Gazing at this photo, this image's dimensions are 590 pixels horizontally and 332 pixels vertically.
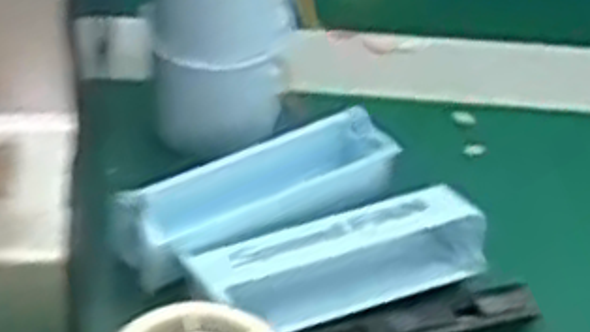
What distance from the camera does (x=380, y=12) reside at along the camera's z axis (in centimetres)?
61.1

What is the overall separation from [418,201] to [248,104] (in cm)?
8.2

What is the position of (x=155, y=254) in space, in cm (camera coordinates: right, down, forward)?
(-4.9, 3.1, 43.5)

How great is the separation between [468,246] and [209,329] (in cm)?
12.1

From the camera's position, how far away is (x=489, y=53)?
1.943 ft

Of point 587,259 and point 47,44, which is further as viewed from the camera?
point 587,259

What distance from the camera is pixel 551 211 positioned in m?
0.519

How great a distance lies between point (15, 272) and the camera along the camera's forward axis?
14.35 inches

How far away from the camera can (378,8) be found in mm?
610

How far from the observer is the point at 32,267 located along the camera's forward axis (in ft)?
1.192

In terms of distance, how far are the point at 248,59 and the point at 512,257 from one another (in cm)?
14.0

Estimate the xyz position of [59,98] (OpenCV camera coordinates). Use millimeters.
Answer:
(-74, -21, 390)

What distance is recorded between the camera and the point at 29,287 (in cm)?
36.9

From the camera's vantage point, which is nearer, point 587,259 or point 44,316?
point 44,316

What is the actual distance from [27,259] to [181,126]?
15.3 cm

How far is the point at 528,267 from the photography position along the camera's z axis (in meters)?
0.526

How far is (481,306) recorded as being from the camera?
0.451 m

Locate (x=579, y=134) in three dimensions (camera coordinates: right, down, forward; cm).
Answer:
(11.1, -1.3, 51.1)

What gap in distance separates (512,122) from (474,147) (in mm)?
18

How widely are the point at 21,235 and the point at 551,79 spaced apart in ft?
0.969
